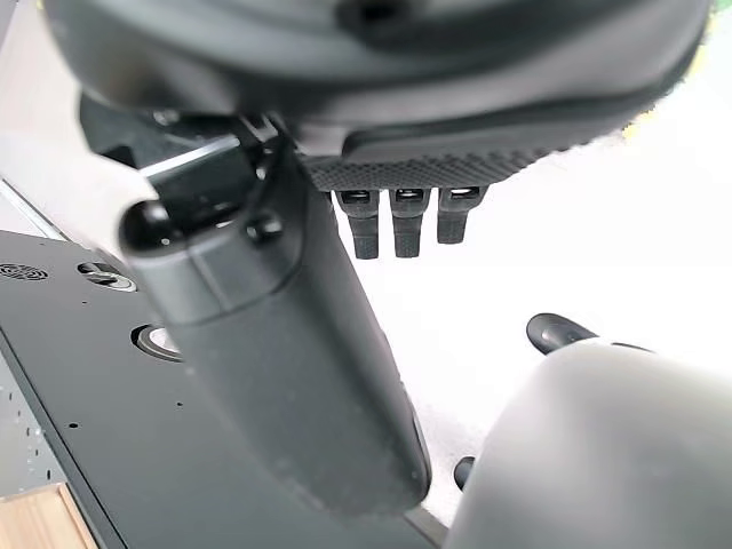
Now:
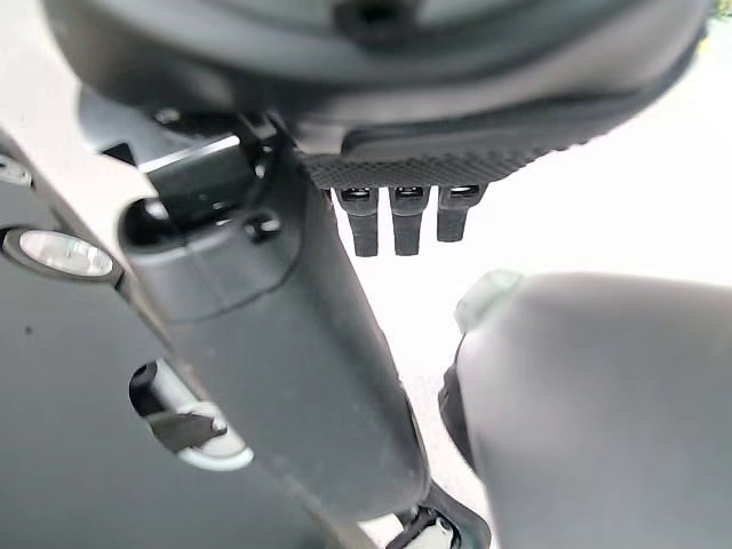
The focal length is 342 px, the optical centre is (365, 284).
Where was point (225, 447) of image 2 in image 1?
hidden
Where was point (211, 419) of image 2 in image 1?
hidden
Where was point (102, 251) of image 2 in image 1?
hidden
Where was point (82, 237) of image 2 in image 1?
hidden
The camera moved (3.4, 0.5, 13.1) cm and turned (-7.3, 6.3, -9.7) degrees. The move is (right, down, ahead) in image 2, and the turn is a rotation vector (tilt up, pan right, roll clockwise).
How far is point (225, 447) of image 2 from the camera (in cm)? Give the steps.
In image 1: hidden, so can't triangulate
Depth by eye ≈ 49.1 cm
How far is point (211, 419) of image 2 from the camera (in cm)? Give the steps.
In image 1: hidden, so can't triangulate
Depth by eye ≈ 52.0 cm
